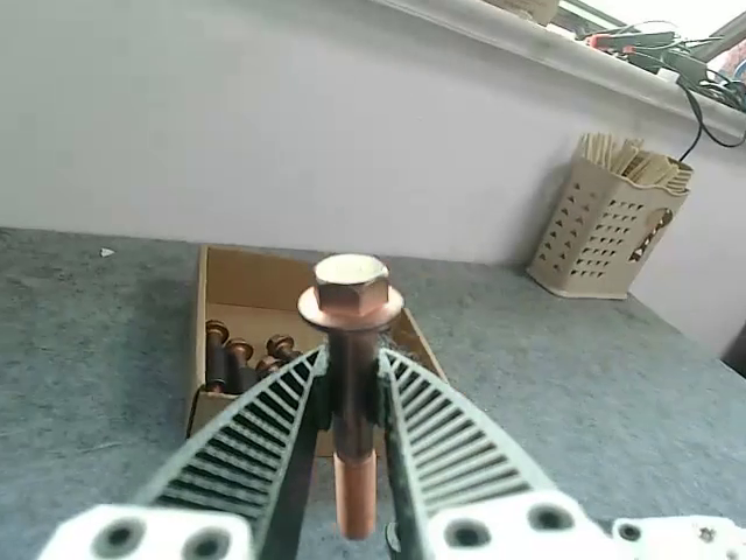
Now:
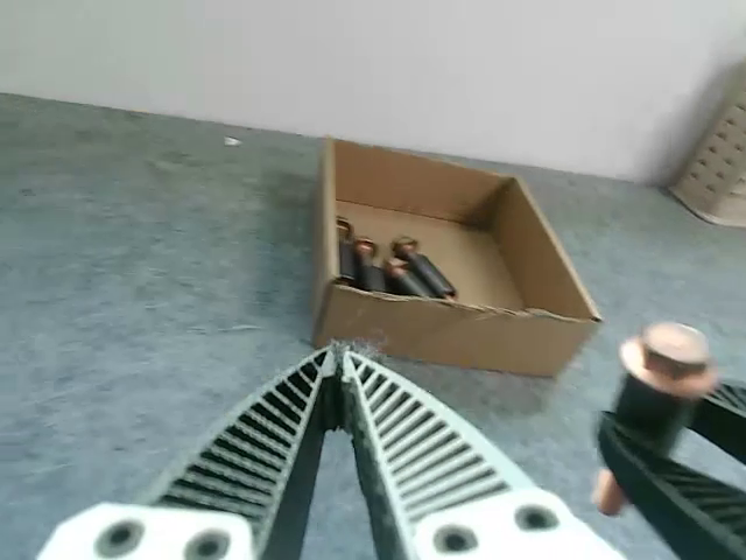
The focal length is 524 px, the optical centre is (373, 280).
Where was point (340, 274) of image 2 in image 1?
[210, 380]
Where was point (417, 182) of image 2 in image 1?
[291, 282]
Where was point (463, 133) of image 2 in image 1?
[336, 231]
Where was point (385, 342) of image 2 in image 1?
hidden
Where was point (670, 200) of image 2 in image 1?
[525, 278]
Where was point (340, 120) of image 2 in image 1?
[217, 226]
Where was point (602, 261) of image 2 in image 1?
[465, 341]
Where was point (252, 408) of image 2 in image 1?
on the gripper
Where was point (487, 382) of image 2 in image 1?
hidden
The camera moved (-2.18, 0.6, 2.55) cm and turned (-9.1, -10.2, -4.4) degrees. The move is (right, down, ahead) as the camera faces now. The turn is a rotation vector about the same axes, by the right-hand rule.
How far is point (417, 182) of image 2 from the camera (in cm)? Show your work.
Match in image 1: (291, 282)
Lens distortion: small
Without the rotation = (291, 282) rotated by (9.1, 10.2, 4.4) degrees = (388, 196)
Parallax in x = 388 - 417 = -29 px
Pixels from centre = 388 - 373 = 15 px
Depth = (focal length · move right - pixels from centre · move ahead) / parallax = (524 · (-2.18) - 15 · 2.55) / (-29) = (-1142.32 - 38.25) / (-29) = -1180.57 / (-29) = 40.7 cm
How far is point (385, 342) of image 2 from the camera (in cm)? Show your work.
Match in image 1: hidden, so can't triangulate
Estimated depth ≈ 28.9 cm
